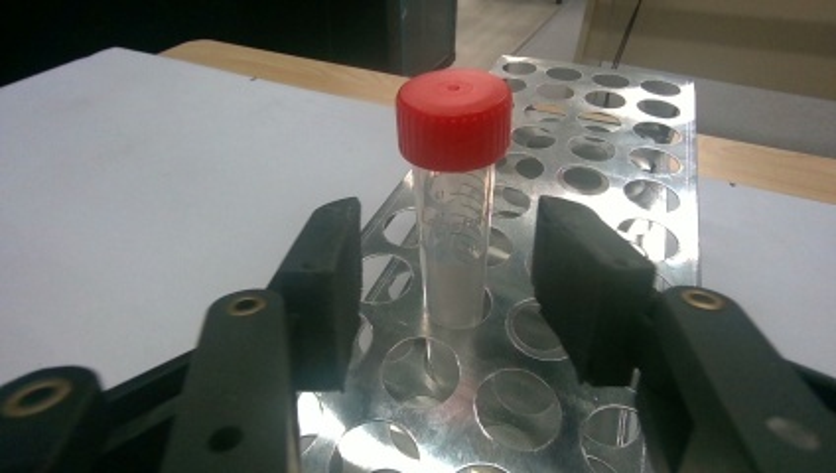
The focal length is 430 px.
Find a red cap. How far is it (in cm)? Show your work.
Location: (454, 105)
Opposite edges: (397, 120), (509, 120)
Apparent span = 509 − 397 = 112 px
Real span ≈ 1.7 cm
Depth = focal length × real span / apparent span = 430 × 1.7 / 112 = 6.5 cm
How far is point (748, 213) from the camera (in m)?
0.256
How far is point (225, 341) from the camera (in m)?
0.064
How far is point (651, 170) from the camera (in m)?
0.162
